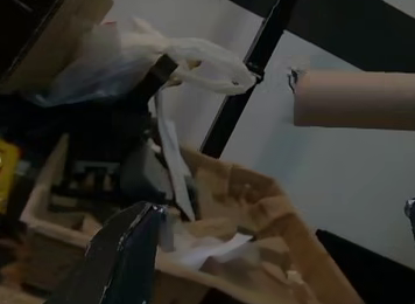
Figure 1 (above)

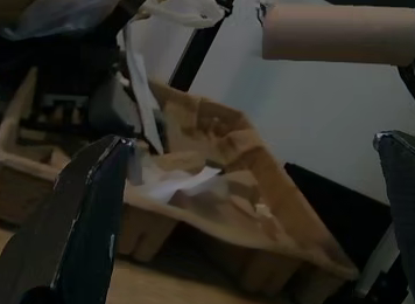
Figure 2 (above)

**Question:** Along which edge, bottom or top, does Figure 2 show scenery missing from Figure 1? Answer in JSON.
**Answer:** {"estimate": "bottom"}

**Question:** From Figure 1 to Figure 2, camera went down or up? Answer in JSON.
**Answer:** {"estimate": "down"}

